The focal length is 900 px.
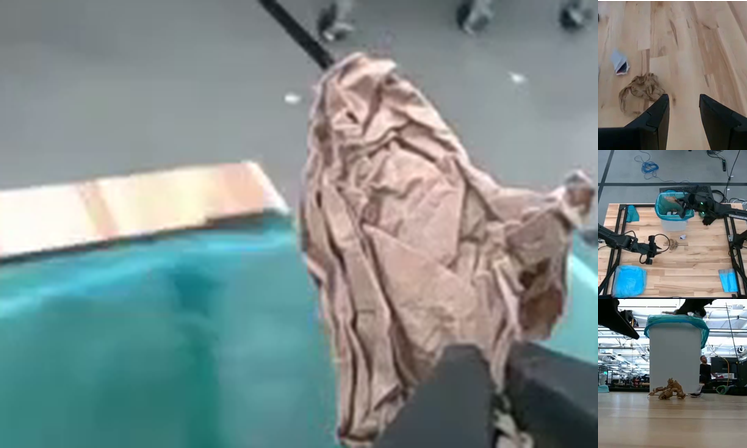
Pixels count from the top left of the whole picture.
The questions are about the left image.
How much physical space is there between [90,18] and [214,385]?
280.8cm

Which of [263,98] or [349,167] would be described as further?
[263,98]

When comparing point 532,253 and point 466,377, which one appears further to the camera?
point 532,253

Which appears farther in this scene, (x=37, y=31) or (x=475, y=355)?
(x=37, y=31)

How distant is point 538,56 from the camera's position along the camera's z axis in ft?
9.853

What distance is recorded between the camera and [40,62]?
260.6 cm

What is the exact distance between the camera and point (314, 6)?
10.296 ft

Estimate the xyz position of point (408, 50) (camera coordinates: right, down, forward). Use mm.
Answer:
(367, -570, 2939)

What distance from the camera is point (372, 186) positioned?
0.424 ft

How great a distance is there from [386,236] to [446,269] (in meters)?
0.010

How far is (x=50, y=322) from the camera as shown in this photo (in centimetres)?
21.2

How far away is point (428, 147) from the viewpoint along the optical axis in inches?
5.11

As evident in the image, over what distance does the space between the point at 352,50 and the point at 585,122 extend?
2.547 ft

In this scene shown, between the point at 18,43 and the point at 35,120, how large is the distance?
0.449 m

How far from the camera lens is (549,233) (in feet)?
0.397

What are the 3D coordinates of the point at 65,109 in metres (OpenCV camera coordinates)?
(-0.596, -0.297, 2.404)

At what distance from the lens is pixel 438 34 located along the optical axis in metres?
3.072
